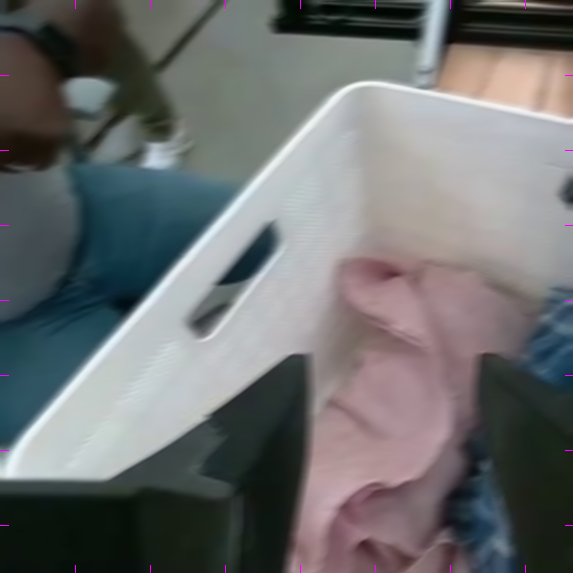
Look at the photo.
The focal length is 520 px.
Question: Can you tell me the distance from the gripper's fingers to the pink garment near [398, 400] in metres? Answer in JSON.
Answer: {"estimate_m": 0.227}

